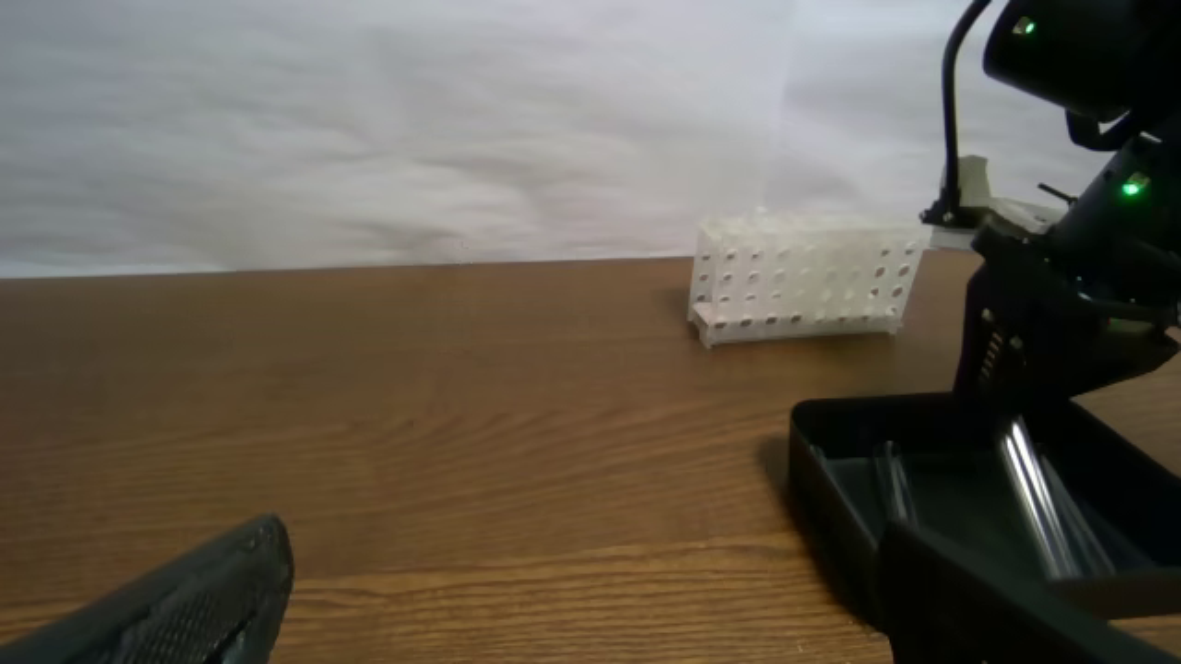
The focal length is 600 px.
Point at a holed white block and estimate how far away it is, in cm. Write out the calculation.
Pixel: (809, 279)
Edge pixels: (691, 283), (918, 265)
Apparent size = sqrt((918 - 691)^2 + (283 - 265)^2) = 228 px
Physical size: about 18.5 cm
Depth = focal length * physical size / apparent size = 600 * 18.5 / 228 = 48.7 cm
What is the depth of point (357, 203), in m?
0.59
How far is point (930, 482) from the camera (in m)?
0.35
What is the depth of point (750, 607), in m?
0.28
